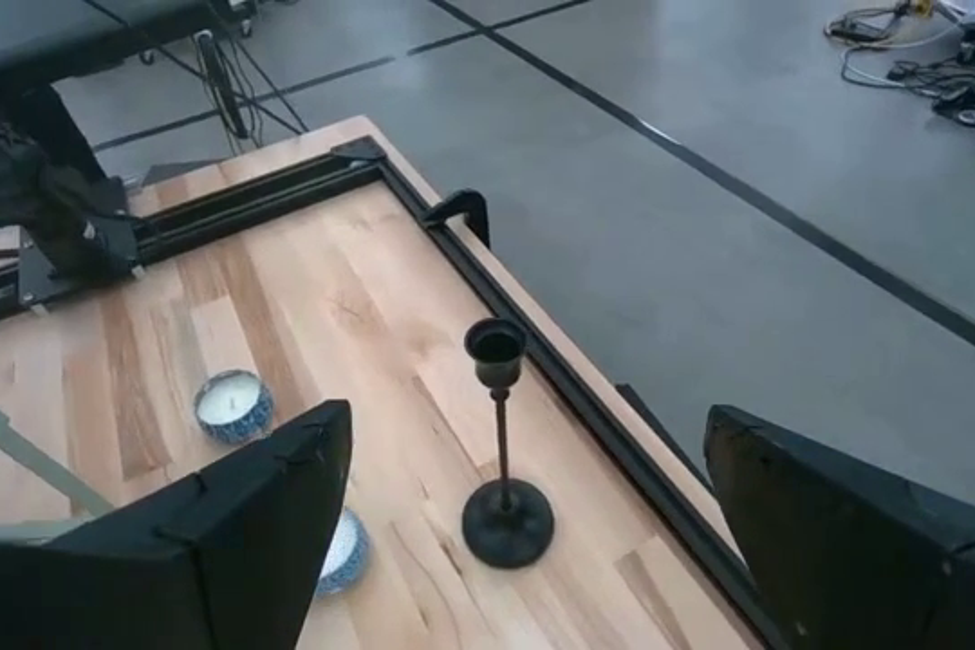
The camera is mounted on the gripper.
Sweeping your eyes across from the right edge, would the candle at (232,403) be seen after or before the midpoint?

After

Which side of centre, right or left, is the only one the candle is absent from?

Right

